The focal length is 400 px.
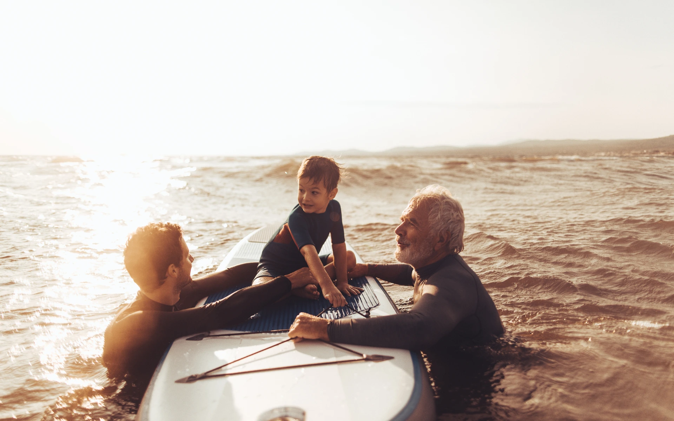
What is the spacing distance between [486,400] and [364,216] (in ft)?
25.9

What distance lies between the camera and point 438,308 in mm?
2469

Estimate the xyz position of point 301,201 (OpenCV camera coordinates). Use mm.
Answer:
(-300, -78, 3354)

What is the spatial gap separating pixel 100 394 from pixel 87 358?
2.20 ft

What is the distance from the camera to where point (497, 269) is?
209 inches

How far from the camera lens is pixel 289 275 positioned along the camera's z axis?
340cm

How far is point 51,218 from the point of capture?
8672 millimetres

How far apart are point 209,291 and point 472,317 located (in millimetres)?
2217

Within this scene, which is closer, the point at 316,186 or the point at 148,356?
the point at 148,356

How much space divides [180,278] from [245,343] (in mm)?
651

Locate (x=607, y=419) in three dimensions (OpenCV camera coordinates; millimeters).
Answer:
(1610, 1241, 2367)

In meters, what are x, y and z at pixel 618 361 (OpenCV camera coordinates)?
(2.10, 1.13, 2.98)

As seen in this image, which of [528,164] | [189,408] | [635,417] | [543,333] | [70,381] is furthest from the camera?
[528,164]

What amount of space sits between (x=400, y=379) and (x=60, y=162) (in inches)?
1330

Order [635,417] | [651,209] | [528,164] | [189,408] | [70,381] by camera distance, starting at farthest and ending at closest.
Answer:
[528,164], [651,209], [70,381], [635,417], [189,408]

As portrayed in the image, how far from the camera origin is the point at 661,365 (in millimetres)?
2912

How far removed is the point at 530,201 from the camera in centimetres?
1085

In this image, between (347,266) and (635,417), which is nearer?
(635,417)

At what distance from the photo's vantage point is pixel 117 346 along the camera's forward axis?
8.36 feet

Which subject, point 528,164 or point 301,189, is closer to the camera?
point 301,189

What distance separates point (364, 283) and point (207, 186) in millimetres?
13866

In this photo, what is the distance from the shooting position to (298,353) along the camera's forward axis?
8.05 ft

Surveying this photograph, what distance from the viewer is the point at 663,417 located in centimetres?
236
